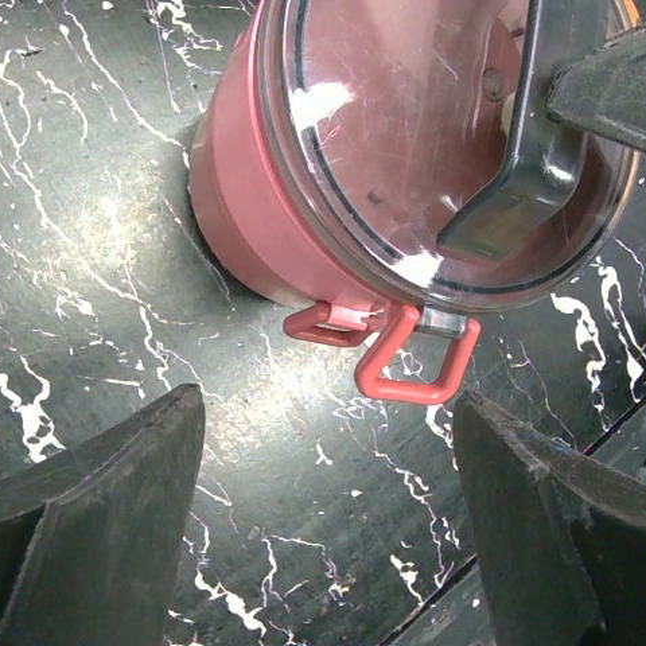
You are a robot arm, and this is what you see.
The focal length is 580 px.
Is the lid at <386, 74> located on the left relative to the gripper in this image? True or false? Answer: False
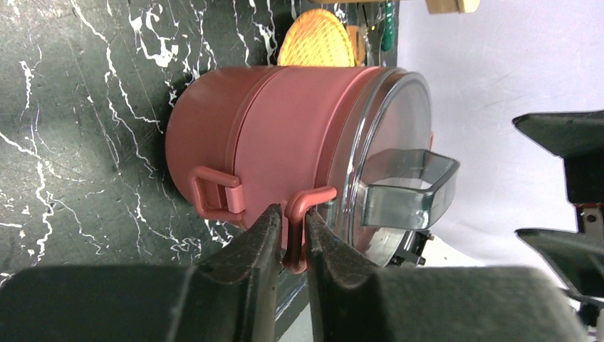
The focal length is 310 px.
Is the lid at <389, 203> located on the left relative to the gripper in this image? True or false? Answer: False
